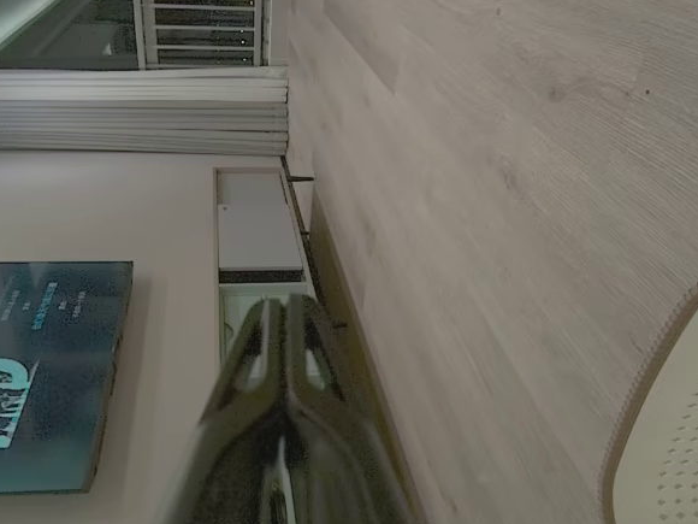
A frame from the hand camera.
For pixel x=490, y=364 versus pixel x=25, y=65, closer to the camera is pixel x=490, y=364.
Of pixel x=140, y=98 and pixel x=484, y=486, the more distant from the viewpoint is pixel x=140, y=98.
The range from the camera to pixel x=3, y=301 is 2.4m.
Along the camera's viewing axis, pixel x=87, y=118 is 3.9m out.
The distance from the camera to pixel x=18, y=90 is 3.8m.
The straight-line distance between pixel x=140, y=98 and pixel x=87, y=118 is 0.4m.
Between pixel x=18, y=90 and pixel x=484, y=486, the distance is 3.9m.
